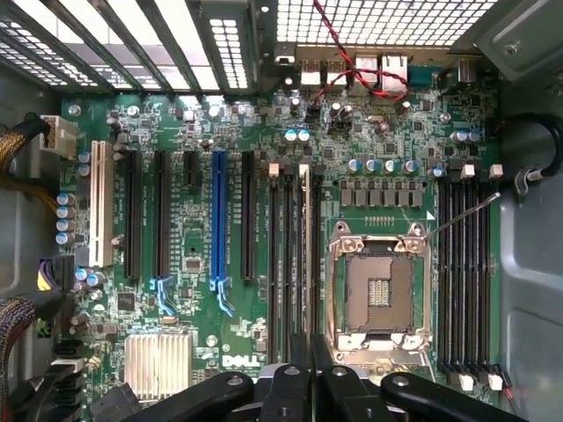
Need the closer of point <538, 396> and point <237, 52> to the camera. point <237, 52>
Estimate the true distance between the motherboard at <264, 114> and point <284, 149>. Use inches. 1.2
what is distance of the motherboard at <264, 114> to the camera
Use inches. 10.0
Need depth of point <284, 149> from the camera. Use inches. 10.0
